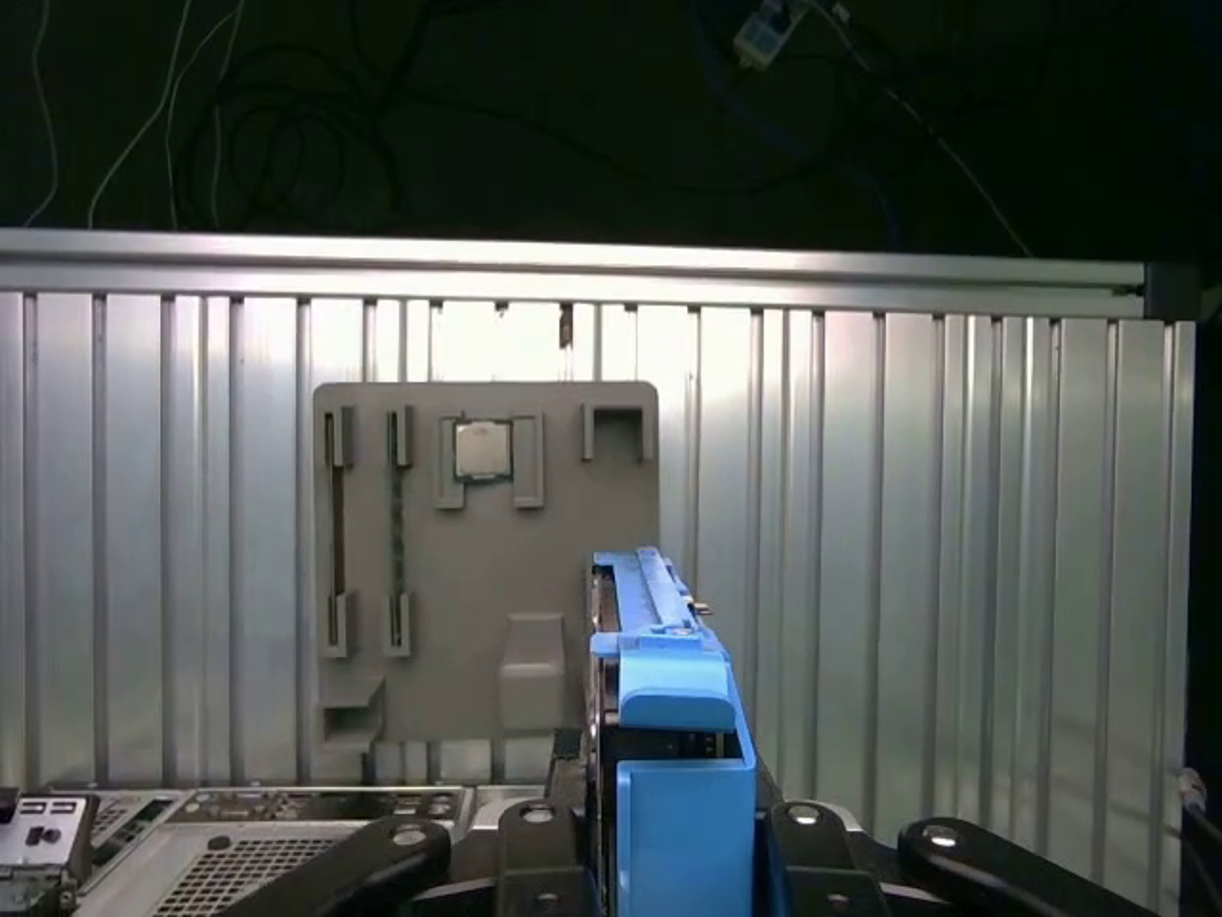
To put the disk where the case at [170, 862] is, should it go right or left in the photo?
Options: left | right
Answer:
left
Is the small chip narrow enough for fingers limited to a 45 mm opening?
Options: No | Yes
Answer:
Yes
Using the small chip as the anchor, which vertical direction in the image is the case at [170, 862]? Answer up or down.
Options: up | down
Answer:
down
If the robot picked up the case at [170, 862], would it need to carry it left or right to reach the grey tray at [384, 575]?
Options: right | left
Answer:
right
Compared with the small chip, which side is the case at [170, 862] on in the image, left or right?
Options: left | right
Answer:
left
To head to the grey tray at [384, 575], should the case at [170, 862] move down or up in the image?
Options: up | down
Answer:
up
